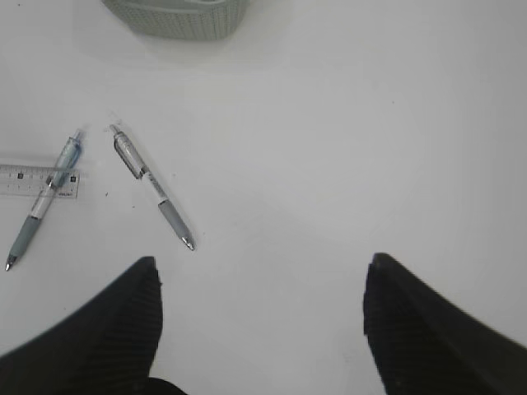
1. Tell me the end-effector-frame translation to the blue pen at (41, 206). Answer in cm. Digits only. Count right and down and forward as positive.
-20.8, 11.2, 25.5
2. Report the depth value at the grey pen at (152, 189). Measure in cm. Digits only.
39.9
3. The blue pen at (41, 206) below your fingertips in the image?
no
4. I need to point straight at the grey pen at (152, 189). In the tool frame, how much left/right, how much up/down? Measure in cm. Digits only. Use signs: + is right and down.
-10.2, 9.9
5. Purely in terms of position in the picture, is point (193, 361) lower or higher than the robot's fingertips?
lower
